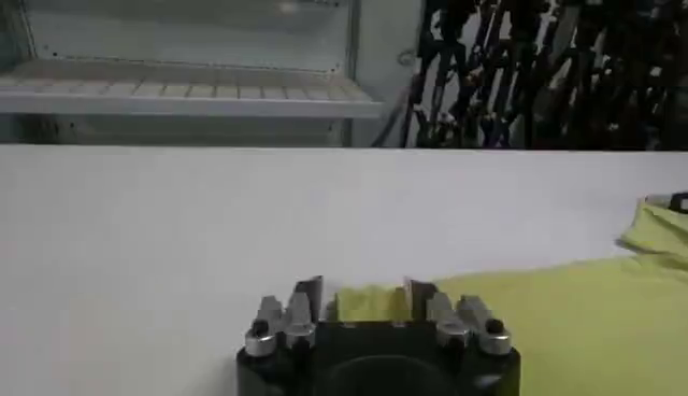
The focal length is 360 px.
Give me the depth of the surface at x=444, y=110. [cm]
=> 106.8 cm.
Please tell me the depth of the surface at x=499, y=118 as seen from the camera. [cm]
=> 119.5 cm.
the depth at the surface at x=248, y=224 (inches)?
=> 11.5 in.
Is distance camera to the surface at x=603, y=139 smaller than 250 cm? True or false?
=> True.
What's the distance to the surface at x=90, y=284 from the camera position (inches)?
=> 8.6 in.
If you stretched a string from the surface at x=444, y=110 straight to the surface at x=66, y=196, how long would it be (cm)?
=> 97.7 cm.
